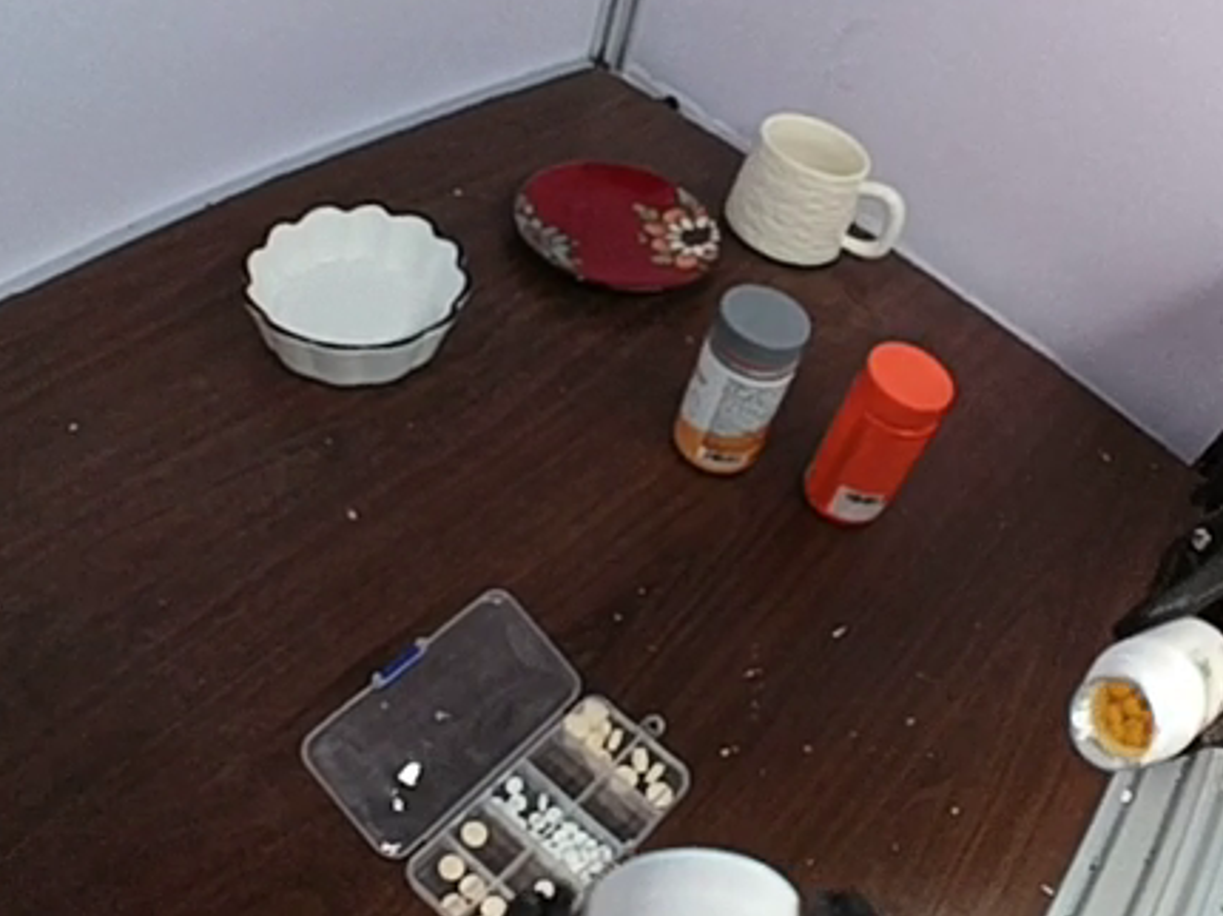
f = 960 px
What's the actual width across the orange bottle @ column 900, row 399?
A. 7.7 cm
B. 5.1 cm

B

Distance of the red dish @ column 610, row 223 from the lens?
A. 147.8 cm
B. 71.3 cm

B

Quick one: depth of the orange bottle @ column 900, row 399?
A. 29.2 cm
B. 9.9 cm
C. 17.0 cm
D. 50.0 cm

D

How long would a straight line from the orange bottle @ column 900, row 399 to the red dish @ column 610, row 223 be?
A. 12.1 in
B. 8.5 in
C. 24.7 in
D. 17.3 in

A

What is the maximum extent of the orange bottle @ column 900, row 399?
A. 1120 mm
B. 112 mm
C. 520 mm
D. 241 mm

B

